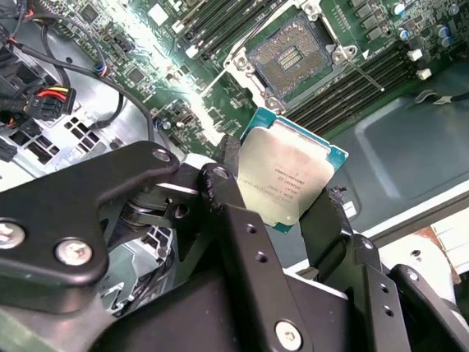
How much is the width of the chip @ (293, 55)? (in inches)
about 2 in
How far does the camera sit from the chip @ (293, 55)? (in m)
about 0.28 m
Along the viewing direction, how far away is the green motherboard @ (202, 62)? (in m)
about 0.29 m
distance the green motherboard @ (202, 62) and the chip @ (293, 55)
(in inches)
about 3 in
